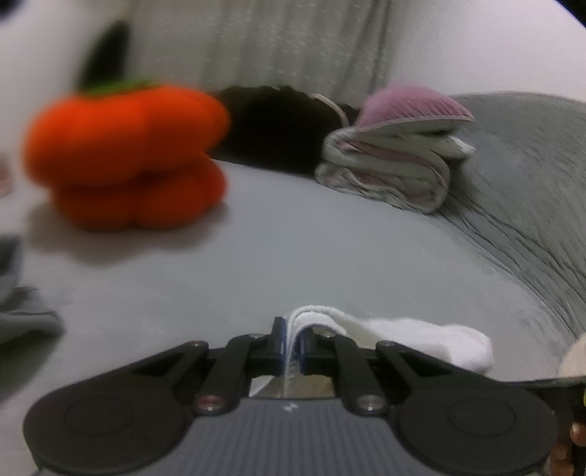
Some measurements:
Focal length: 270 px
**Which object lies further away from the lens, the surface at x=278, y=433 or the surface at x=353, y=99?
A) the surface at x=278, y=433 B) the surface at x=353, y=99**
B)

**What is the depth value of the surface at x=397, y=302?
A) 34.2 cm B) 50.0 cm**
A)

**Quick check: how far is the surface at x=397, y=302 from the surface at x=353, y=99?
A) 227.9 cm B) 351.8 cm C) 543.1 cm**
A)

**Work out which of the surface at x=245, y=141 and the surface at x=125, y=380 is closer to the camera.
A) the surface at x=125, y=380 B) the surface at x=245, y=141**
A)

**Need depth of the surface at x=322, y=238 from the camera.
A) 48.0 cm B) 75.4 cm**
A)

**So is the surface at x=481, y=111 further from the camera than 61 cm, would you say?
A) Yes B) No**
A)

